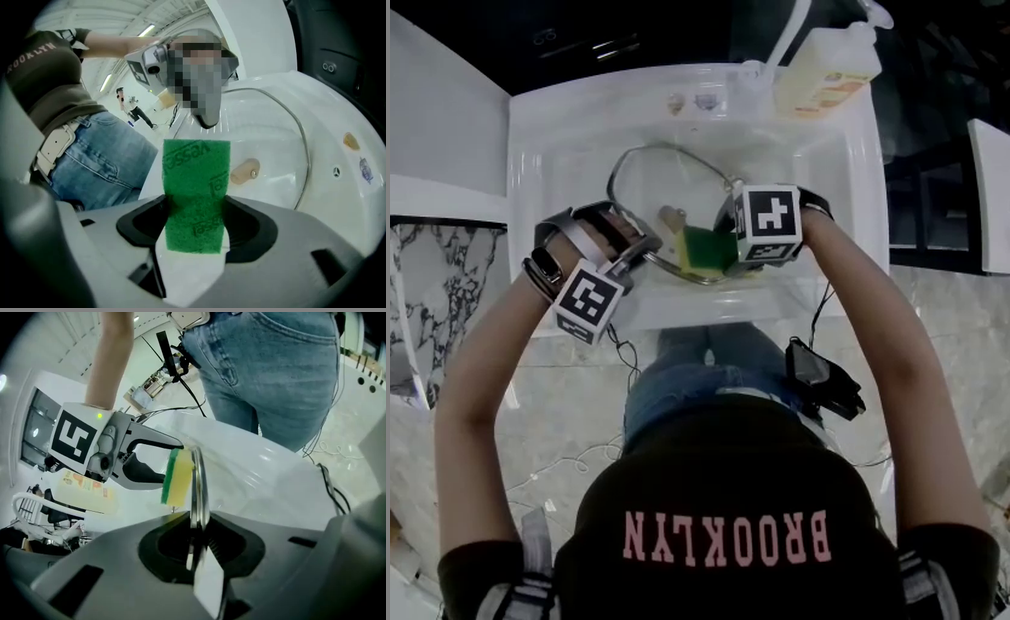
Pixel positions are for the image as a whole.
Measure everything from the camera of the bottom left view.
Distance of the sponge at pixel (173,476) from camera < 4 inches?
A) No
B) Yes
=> A
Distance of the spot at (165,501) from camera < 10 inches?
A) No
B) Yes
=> B
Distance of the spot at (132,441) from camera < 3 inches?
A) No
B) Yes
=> A
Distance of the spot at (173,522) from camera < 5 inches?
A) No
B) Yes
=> B
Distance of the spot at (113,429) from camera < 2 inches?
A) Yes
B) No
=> B
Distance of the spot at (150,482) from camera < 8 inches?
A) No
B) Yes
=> B
